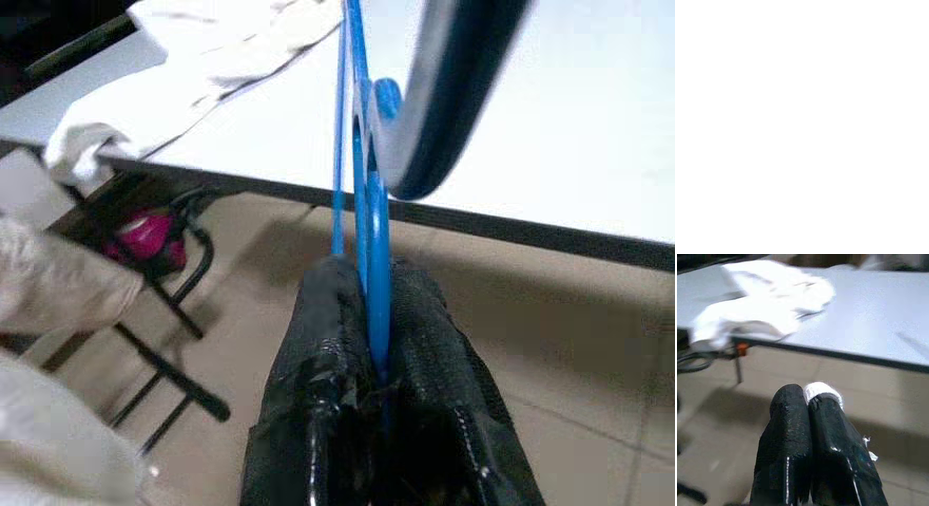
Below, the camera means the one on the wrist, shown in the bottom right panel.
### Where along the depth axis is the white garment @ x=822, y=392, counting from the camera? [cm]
8.4cm.

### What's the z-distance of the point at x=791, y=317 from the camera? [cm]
40.0cm.

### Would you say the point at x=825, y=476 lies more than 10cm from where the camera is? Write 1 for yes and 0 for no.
0

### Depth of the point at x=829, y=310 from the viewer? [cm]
47.8cm.

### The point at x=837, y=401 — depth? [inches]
3.2in.

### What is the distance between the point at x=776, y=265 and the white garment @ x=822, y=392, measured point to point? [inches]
22.2in.

